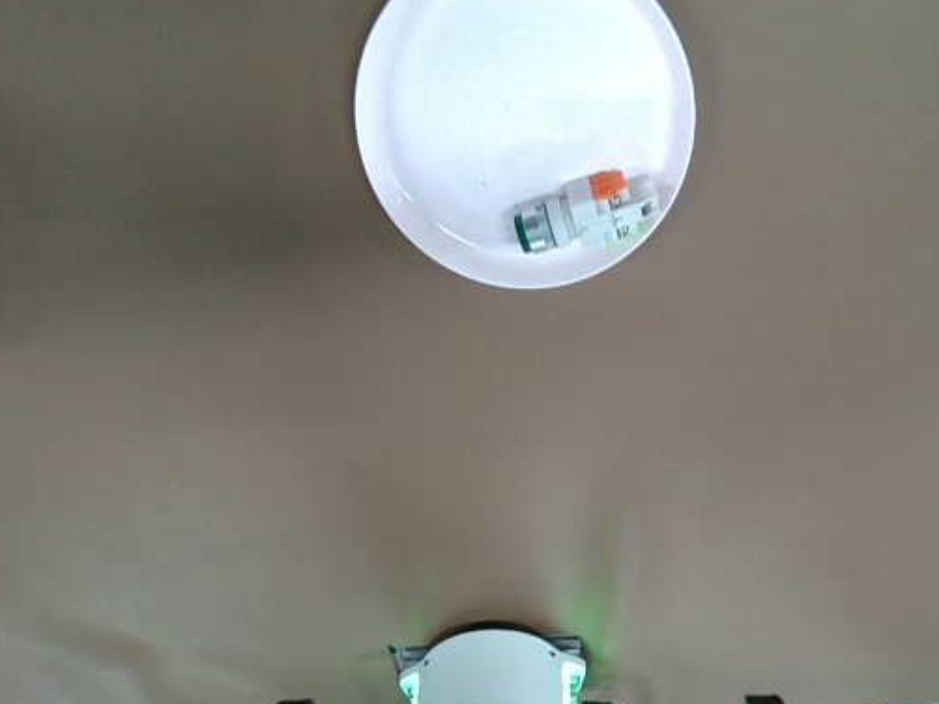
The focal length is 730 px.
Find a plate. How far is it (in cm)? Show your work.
Location: (492, 98)
Endpoints: (358, 141), (693, 141)
Apparent span = 693 - 358 = 335 px
True span ~ 18.6 cm
Distance = focal length * true span / apparent span = 730 * 18.6 / 335 = 40.5 cm
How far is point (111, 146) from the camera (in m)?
0.398
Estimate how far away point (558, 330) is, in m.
0.495
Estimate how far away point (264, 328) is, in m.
0.477
